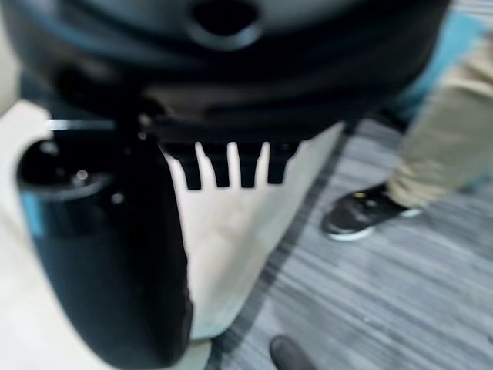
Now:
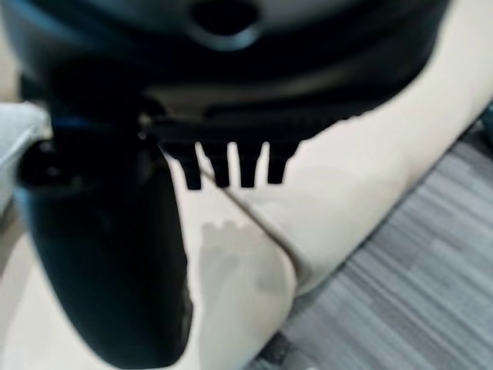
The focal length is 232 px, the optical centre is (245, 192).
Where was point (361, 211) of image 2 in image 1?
hidden
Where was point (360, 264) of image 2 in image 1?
[289, 274]
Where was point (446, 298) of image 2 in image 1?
[375, 286]
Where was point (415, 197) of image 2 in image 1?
[330, 189]
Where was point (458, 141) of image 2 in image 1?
[361, 120]
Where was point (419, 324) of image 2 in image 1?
[354, 321]
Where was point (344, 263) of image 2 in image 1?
[274, 276]
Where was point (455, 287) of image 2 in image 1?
[381, 272]
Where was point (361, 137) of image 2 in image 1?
hidden
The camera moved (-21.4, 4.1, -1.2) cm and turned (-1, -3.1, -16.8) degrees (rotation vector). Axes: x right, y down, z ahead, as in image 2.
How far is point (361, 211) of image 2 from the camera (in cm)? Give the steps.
Match in image 1: hidden, so can't triangulate
Depth by eye ≈ 26.9 cm
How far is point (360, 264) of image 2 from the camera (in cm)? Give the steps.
Match in image 1: (289, 274)
Lens distortion: small
Without the rotation = (289, 274) rotated by (1, 3.1, 16.8) degrees = (276, 281)
Shift in x = 276 − 360 = -84 px
Pixels from centre = 276 − 245 = 31 px
Depth = (focal length × move right − pixels from centre × move ahead) ÷ shift = (232 × (-21.4) − 31 × (-1.2)) ÷ (-84) = (-4964.8 − (-37.2)) ÷ (-84) = -4927.6 ÷ (-84) = 58.7 cm
